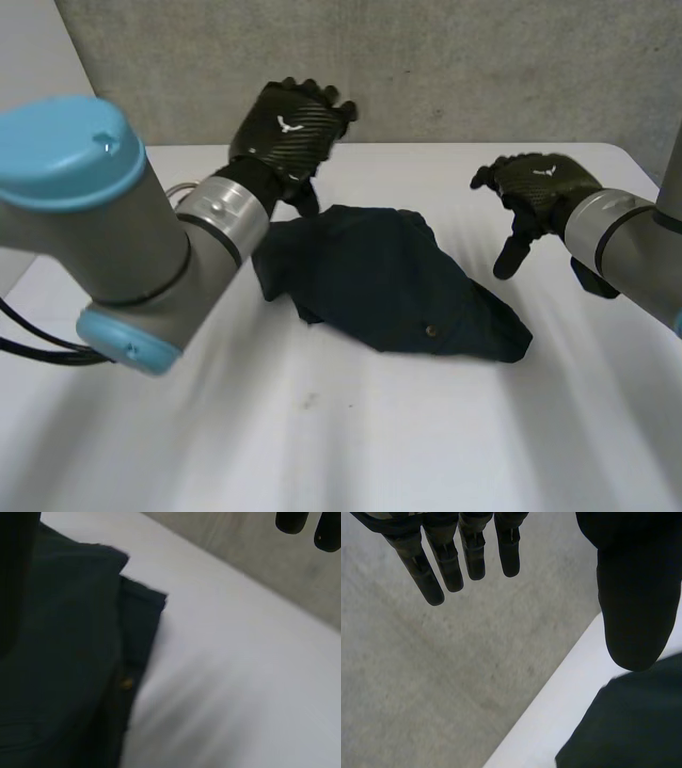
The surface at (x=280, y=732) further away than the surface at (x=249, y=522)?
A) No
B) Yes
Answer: A)
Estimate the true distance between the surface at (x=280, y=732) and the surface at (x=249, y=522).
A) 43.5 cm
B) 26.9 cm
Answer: A)
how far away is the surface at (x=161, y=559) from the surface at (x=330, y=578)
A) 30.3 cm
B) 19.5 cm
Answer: A)
